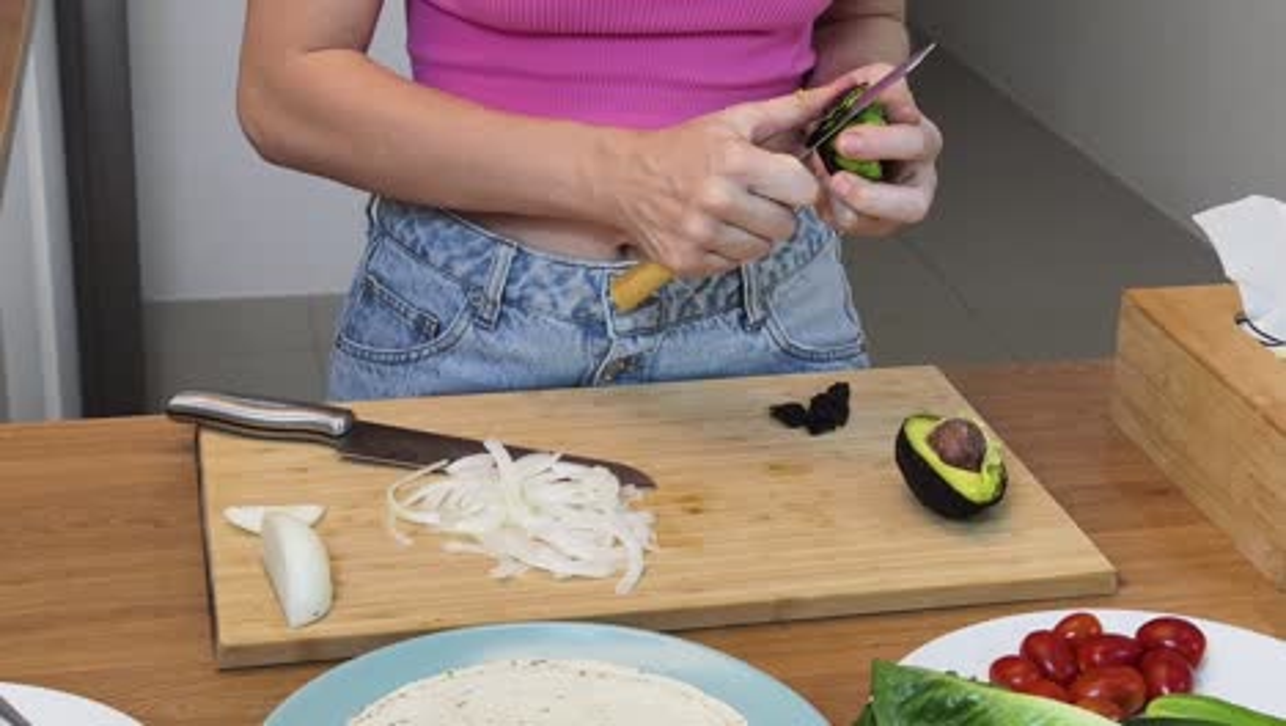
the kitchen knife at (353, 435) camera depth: 1.96 meters
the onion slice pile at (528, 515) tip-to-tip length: 0.16 meters
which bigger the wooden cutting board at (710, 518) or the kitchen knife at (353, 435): The wooden cutting board
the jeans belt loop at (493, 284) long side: 0.06 meters
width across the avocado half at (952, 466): 0.07 meters
